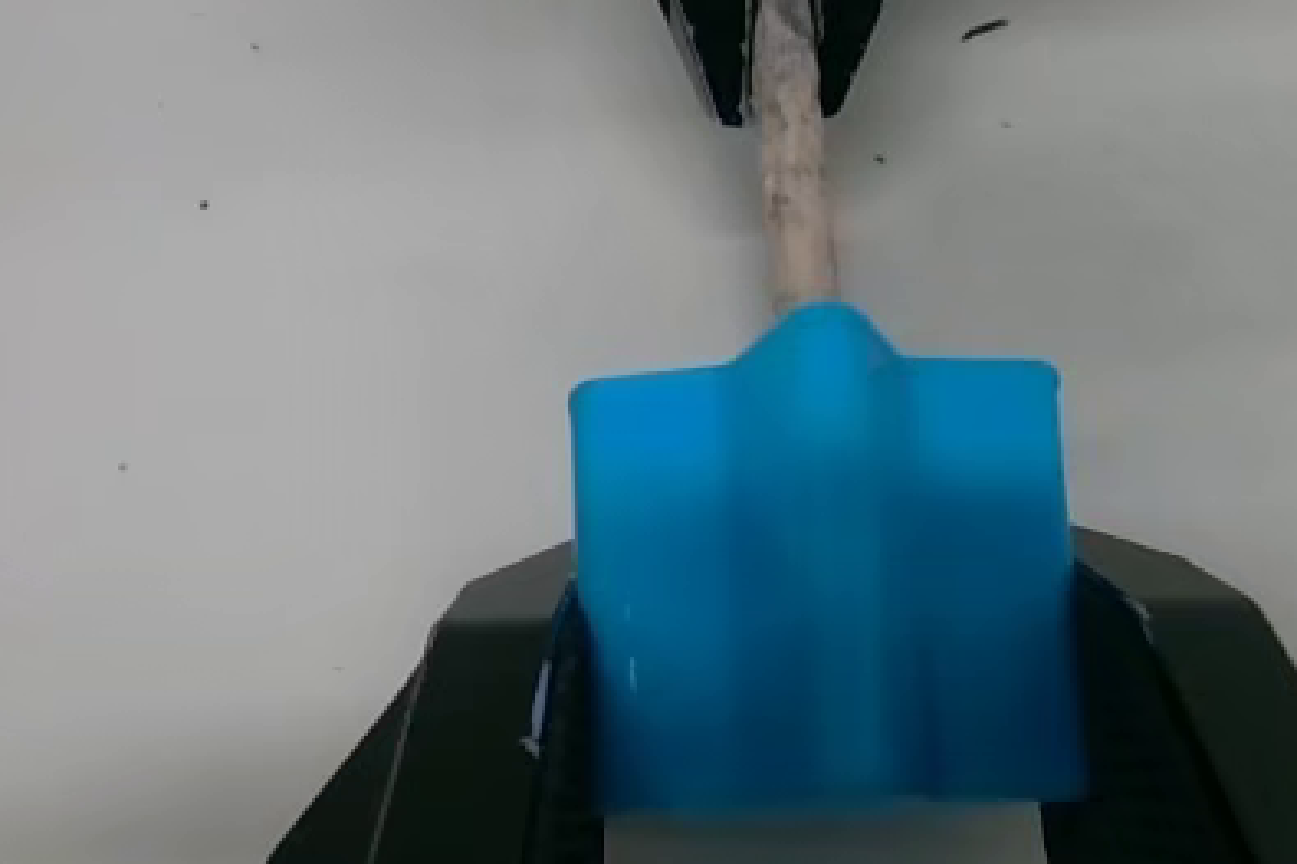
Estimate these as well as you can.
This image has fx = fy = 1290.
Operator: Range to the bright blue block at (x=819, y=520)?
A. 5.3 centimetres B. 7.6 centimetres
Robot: B
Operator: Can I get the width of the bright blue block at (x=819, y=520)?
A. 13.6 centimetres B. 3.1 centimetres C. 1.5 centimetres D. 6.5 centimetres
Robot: B
